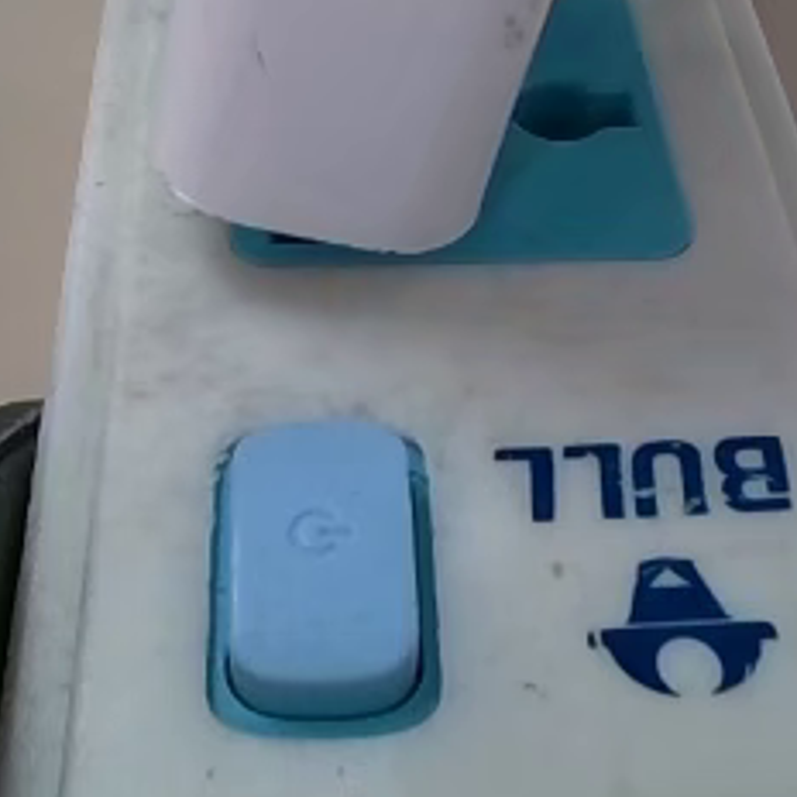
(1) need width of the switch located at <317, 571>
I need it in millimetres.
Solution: 12
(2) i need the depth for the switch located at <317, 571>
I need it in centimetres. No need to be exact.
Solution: 8
